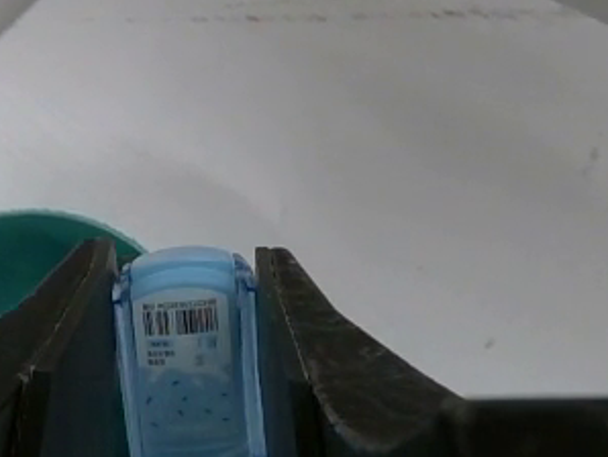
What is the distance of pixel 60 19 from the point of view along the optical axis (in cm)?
42.8

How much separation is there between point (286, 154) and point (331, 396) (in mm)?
296

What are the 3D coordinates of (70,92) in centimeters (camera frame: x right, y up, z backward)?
(-12.2, 7.1, -40.5)

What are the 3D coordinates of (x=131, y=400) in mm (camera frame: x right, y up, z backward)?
(-30, -30, -138)

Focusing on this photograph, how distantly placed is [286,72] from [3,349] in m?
0.31

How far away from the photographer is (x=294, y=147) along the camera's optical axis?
372 mm

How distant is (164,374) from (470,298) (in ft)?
0.71

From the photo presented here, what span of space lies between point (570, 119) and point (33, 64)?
0.27 m

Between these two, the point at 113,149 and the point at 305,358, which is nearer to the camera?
the point at 305,358

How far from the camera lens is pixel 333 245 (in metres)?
0.35

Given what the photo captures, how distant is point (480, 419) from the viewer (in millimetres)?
35

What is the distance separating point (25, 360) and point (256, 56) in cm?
32.6

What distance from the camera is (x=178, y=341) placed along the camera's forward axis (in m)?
0.13

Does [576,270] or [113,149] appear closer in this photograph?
[576,270]

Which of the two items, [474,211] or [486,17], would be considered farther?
[486,17]

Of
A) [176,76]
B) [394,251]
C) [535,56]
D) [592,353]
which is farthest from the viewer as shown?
[176,76]

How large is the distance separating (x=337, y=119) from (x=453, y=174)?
0.06 m

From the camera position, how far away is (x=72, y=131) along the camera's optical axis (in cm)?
39.5

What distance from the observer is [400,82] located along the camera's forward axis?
379mm

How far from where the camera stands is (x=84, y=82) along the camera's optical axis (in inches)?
15.99

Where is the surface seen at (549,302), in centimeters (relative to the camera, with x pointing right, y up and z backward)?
(9.6, -2.9, -32.7)

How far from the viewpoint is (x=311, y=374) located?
87mm

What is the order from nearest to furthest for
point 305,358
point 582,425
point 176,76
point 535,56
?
point 582,425 < point 305,358 < point 535,56 < point 176,76
